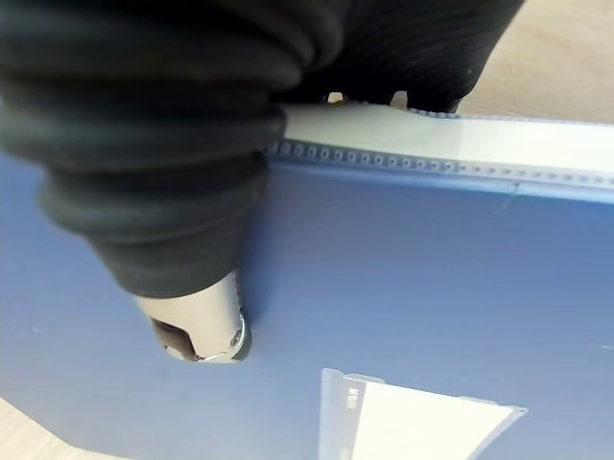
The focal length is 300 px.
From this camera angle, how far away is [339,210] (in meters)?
0.079

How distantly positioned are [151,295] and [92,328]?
0.279ft

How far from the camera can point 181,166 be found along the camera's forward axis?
2.35 inches

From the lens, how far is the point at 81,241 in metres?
0.096

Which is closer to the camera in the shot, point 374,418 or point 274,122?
point 274,122

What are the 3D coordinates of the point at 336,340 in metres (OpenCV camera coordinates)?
(0.016, 0.034, 0.107)

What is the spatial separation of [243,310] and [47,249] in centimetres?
7.4

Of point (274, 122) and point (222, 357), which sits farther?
point (222, 357)

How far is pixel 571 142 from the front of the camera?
0.066 m

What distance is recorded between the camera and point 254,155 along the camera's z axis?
69mm

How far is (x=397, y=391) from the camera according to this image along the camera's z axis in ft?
0.399

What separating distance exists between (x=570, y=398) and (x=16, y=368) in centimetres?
27.9

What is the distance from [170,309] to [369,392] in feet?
0.288

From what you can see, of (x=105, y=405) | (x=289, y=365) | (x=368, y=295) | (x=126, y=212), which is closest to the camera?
(x=126, y=212)

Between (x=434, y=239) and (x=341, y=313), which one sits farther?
(x=341, y=313)

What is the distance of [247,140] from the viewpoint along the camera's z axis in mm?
61

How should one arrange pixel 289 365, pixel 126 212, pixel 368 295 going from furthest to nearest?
pixel 289 365
pixel 368 295
pixel 126 212

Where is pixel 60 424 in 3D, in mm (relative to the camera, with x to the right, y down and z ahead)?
(-172, 135, 226)

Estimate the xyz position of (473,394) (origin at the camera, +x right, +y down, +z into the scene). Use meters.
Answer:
(0.073, 0.060, 0.121)

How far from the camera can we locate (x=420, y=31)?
0.061m

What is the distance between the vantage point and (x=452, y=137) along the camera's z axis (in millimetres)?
71

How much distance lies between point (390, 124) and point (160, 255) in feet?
0.203

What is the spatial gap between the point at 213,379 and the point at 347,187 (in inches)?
4.35
